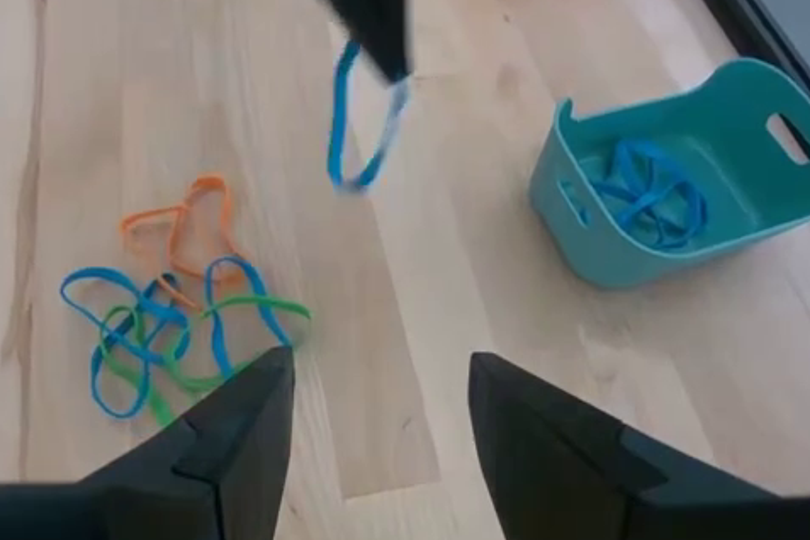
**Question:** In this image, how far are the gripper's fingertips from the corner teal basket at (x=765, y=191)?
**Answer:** about 33.7 centimetres

